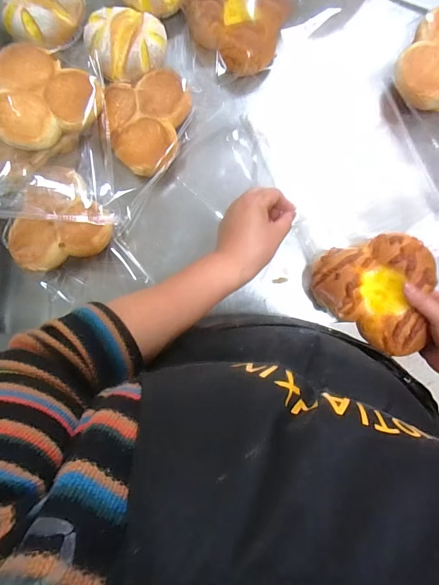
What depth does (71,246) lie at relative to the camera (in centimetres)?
50.6

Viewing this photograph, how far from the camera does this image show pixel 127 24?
529 mm

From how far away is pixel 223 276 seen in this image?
0.371 meters

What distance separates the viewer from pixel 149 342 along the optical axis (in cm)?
33.3

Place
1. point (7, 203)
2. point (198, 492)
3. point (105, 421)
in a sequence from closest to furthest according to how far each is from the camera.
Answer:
point (198, 492) < point (105, 421) < point (7, 203)

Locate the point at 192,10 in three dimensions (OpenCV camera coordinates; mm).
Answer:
(-40, -418, 543)

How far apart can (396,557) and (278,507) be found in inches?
2.01

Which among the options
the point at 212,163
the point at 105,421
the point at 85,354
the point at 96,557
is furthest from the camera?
the point at 212,163

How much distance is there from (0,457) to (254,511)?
5.07 inches

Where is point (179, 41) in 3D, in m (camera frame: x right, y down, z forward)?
(-0.063, -0.394, 0.577)

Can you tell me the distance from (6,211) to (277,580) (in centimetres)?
49.9

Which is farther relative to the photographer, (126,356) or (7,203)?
(7,203)

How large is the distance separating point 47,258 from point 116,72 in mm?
289

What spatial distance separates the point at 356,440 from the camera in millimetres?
199

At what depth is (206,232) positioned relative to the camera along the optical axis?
1.764ft

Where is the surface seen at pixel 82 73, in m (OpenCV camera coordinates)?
(-0.187, -0.298, 0.501)

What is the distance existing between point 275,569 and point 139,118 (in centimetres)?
52.7

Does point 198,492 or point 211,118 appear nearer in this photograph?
point 198,492

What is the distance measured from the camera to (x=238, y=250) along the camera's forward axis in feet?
1.250

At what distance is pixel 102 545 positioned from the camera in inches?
5.42

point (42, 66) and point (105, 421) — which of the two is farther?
point (42, 66)

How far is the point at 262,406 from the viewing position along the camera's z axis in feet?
0.639

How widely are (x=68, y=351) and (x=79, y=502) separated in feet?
0.528
